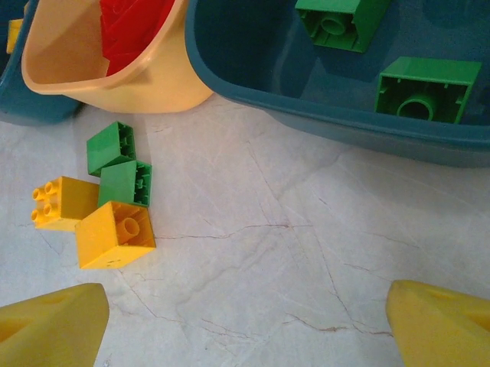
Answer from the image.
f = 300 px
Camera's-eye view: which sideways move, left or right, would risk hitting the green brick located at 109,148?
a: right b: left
b
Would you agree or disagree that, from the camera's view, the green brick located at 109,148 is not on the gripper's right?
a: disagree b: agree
b
